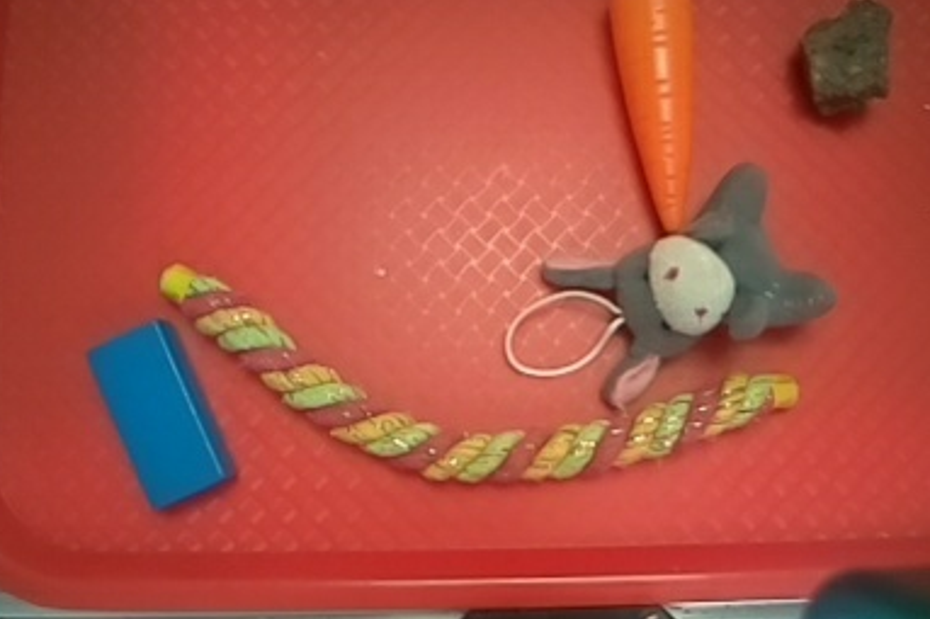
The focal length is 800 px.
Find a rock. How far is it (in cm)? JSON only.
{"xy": [848, 59], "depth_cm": 27.4}
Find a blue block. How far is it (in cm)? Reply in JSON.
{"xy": [159, 416], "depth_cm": 27.8}
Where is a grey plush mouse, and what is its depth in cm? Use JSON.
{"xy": [705, 282], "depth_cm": 25.4}
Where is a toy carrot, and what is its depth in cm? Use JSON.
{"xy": [654, 59], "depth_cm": 27.7}
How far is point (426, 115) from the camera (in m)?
0.294
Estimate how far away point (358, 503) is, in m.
0.286
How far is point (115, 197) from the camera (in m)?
0.291
